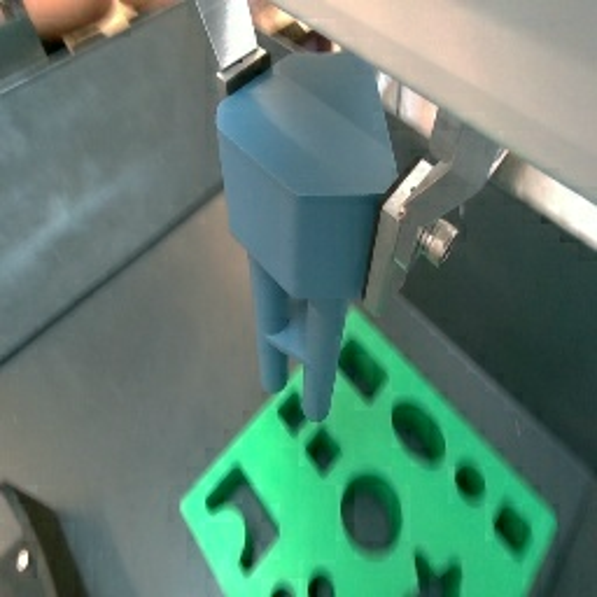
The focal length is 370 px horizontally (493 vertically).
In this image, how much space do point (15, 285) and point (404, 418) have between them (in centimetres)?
47.9

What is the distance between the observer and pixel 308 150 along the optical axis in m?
0.129

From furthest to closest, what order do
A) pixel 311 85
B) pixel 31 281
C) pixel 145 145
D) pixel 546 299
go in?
pixel 145 145 → pixel 31 281 → pixel 546 299 → pixel 311 85

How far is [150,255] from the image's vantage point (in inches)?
20.39

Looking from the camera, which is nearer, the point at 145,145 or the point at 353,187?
the point at 353,187

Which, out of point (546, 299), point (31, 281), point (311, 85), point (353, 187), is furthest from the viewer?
point (31, 281)

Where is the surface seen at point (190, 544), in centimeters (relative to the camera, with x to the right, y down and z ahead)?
(-9.8, 17.9, 34.9)

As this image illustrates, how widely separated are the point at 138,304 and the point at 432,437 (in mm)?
375

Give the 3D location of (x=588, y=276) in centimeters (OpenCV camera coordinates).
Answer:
(24.3, -1.4, 29.5)

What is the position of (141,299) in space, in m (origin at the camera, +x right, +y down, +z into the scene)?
(-0.201, 0.001, 0.484)

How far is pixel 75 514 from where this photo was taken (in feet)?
1.192

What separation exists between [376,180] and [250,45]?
0.070 meters

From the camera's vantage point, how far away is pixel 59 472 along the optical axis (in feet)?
1.255

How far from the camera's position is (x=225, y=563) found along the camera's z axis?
0.973 ft

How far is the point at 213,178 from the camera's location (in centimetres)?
57.3

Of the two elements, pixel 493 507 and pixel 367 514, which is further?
pixel 367 514

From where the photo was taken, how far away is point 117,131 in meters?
0.498

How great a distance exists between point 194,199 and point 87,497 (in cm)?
33.4

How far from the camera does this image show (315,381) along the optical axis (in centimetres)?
20.6

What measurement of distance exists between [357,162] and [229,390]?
33.0cm

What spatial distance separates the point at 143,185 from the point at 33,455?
0.949ft

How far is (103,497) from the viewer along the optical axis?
1.215 ft
